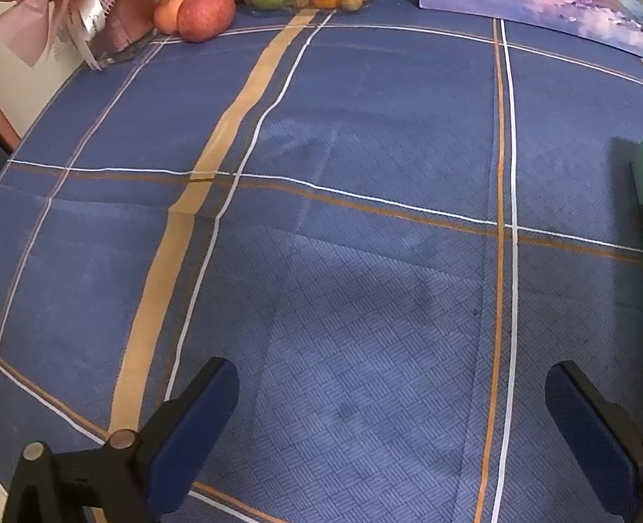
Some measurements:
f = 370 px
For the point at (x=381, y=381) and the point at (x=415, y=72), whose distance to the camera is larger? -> I'd go with the point at (x=415, y=72).
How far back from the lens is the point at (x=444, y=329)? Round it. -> That's 20cm.
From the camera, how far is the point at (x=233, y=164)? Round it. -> Somewhere near 28cm.
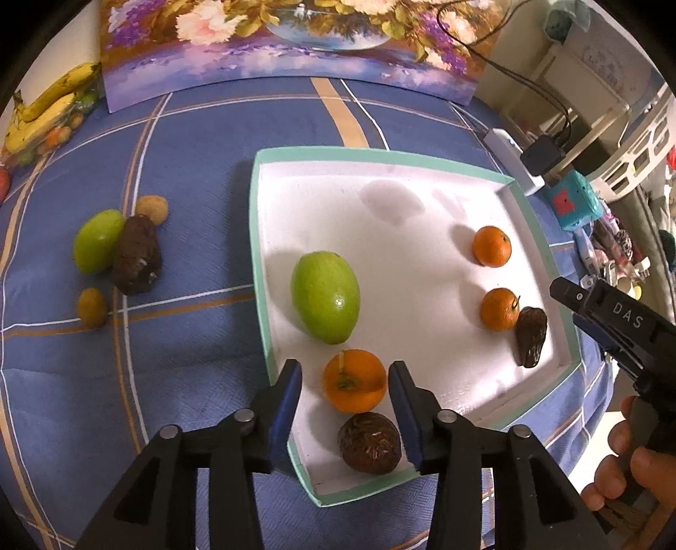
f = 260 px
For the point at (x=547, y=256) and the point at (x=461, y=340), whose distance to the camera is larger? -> I'd go with the point at (x=547, y=256).
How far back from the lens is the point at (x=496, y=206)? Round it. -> That's 26cm.
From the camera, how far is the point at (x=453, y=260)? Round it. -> Somewhere near 21cm.
